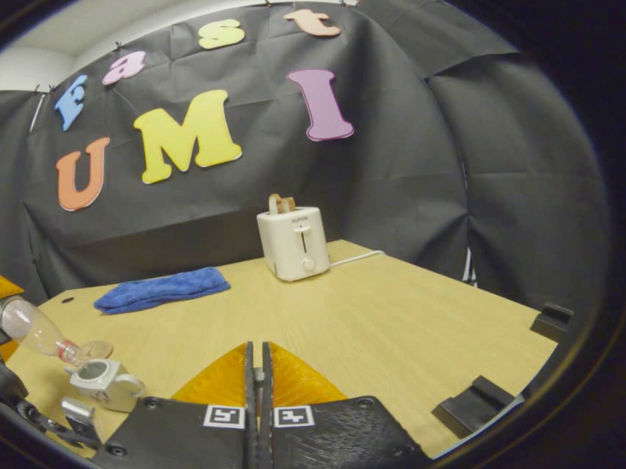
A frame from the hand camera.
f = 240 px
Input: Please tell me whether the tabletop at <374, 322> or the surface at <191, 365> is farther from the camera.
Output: tabletop at <374, 322>
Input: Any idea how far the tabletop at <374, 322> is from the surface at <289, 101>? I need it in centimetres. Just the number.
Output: 73.5
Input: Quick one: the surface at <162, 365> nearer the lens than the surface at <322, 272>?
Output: Yes.
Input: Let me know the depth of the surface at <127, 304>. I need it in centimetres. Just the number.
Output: 40.9
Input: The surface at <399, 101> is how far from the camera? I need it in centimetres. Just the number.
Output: 67.4
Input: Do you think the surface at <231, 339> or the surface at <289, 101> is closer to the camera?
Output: surface at <231, 339>
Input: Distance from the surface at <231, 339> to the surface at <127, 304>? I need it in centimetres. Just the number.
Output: 32.1
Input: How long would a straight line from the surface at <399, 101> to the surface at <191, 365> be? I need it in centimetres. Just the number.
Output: 95.7
